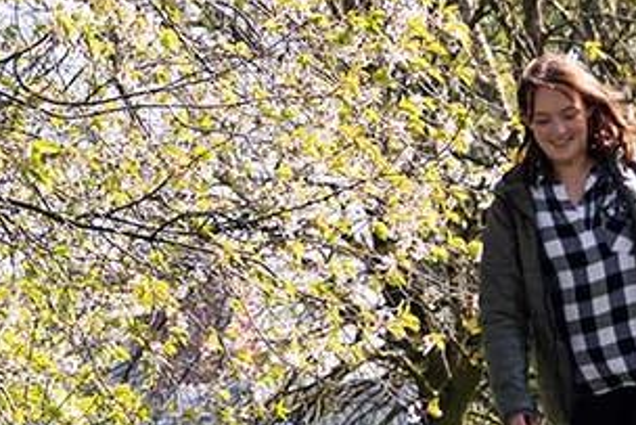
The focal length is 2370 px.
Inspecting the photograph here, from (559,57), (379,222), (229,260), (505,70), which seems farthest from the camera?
(505,70)

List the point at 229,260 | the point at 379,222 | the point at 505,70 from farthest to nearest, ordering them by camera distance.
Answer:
the point at 505,70
the point at 379,222
the point at 229,260

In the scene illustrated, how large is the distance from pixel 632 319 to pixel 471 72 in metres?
6.97

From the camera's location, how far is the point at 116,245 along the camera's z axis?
8.76 metres

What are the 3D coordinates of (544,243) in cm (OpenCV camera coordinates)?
(63, 9, 657)

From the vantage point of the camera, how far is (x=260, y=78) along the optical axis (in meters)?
9.98

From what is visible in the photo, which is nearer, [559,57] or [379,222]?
[559,57]

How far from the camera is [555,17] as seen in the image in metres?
18.3

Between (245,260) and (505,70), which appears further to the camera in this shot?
(505,70)

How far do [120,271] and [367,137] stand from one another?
2976 millimetres

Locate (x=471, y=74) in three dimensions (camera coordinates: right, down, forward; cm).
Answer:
(86, -77, 1327)

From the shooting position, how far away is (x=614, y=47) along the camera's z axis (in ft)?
59.1

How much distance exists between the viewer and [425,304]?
14.6 m

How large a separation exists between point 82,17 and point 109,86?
1.51 metres

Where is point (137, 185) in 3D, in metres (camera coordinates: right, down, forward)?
(-0.75, -0.11, 9.96)

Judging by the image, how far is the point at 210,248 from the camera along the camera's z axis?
30.1ft

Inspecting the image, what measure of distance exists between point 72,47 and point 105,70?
0.84 m

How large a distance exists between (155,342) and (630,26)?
764 cm

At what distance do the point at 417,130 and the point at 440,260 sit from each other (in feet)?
3.96

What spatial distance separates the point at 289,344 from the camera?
36.7 feet

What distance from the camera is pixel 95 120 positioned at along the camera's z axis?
911 cm

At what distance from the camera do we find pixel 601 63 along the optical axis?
17517 mm

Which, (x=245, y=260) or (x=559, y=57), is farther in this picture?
(x=245, y=260)
